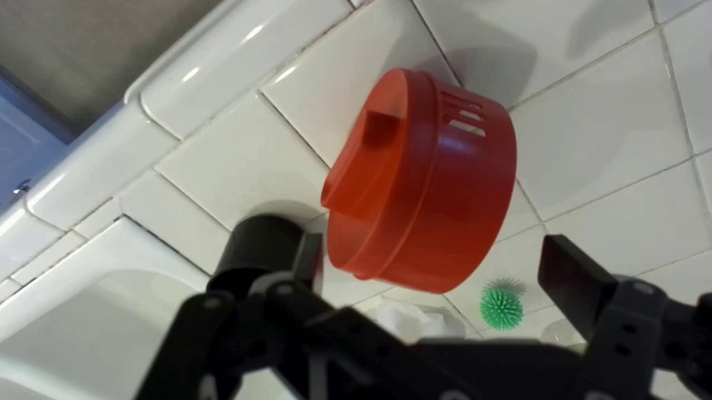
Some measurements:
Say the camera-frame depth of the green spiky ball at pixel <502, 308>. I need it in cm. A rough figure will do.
Roughly 37 centimetres

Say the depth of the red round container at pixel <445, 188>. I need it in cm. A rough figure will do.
Roughly 18 centimetres

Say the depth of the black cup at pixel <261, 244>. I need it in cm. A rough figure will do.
Roughly 32 centimetres

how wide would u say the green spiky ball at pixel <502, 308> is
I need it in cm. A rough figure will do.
Roughly 4 centimetres

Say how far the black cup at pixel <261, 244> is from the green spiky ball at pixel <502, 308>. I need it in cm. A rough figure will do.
Roughly 22 centimetres

